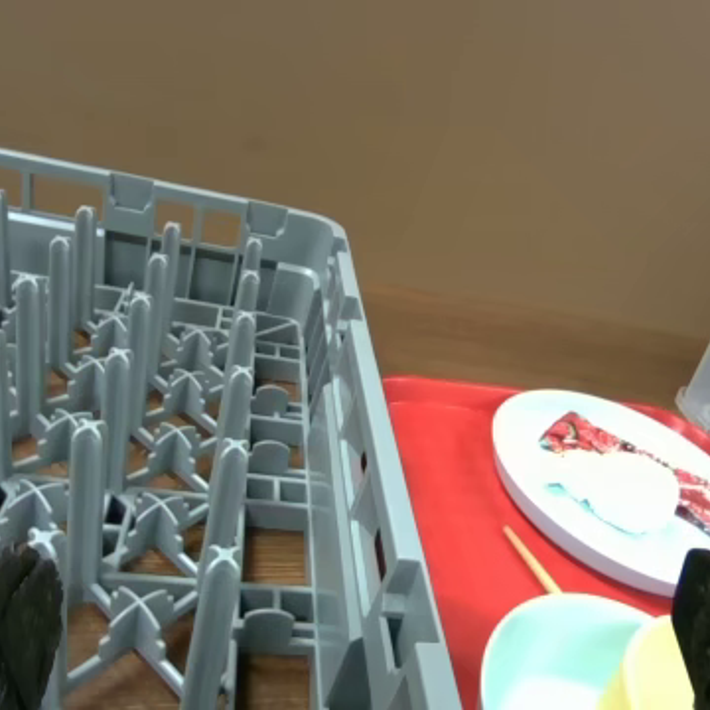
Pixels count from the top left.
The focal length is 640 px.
To set a cup down right next to the plate located at [636, 559], which side of the image should it go on, right or left?
right
Would the left arm have the shorter reach to the wooden stick located at [521, 551], if arms stood at the photo's left and right edges?
no
